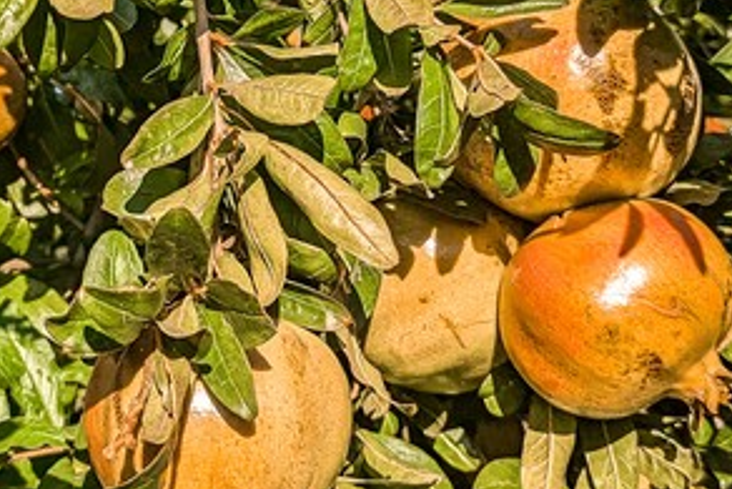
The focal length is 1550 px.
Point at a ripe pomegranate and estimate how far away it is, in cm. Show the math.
Location: (224, 447)
Edges: (94, 462), (349, 435)
Apparent size = √((349 - 94)² + (462 - 435)²) = 256 px
Real size ≈ 7.8 cm
Depth = focal length × real size / apparent size = 1550 × 7.8 / 256 = 47.2 cm
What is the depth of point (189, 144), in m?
0.454
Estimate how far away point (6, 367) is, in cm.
61.7
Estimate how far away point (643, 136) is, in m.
0.510
